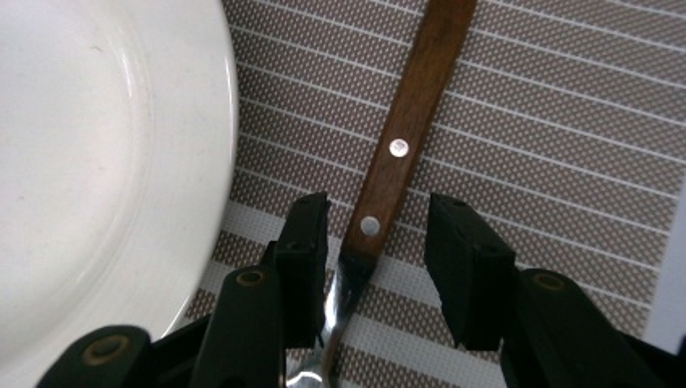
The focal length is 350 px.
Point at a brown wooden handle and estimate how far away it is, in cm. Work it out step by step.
Position in the image: (442, 34)
Edges: (387, 118), (425, 132)
Size in pixels = √((425 − 387)² + (132 − 118)²) = 40 px
Actual size ≈ 1.4 cm
Distance = focal length × actual size / size in pixels = 350 × 1.4 / 40 = 12.2 cm
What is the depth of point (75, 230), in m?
0.13
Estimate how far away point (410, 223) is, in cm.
12.7
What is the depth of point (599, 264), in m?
0.12
